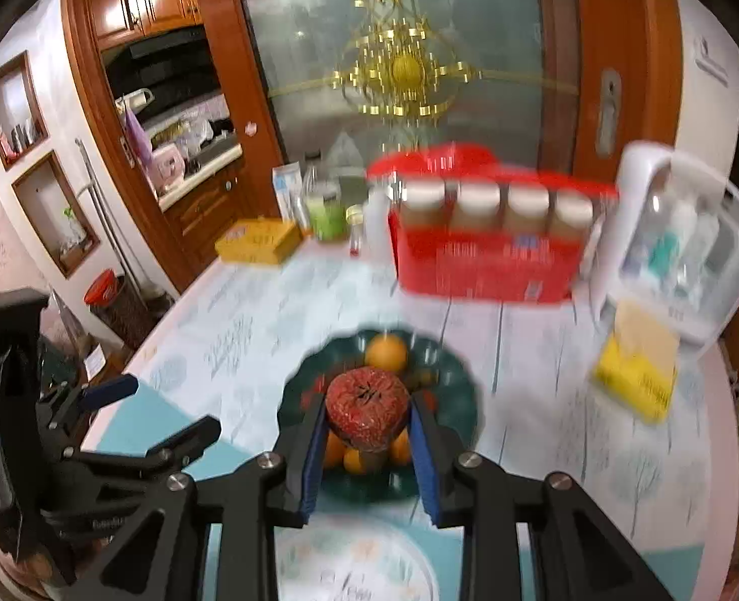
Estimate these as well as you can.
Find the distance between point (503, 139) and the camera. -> Close to 0.470 m.
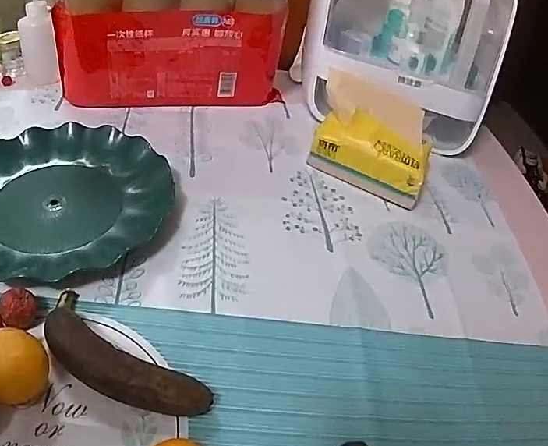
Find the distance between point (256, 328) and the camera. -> Close to 0.383 m.
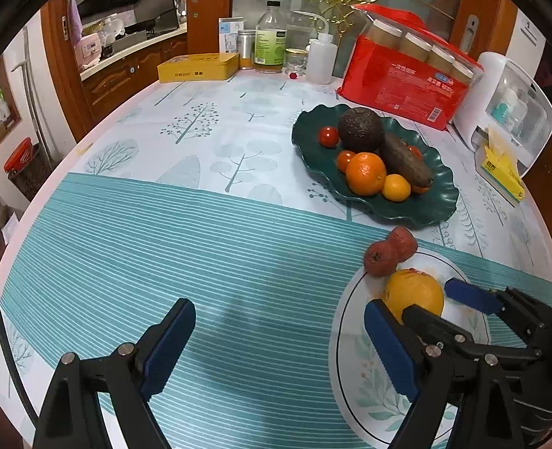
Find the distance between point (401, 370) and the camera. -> Close to 0.064 m.
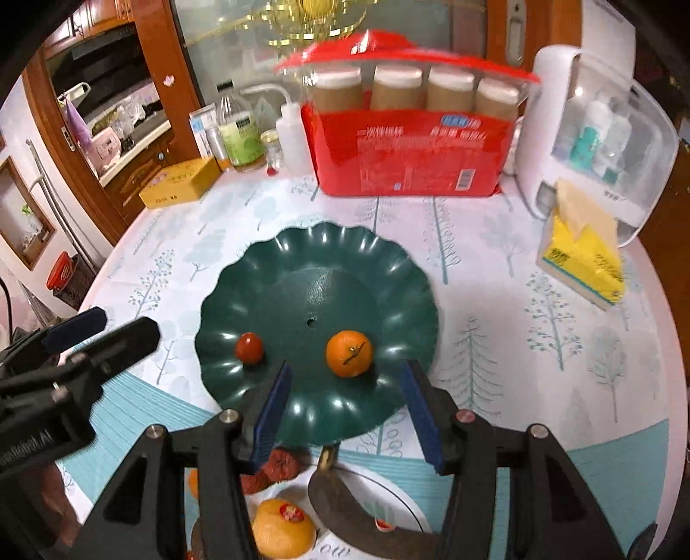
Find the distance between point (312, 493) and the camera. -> Close to 0.161 m.
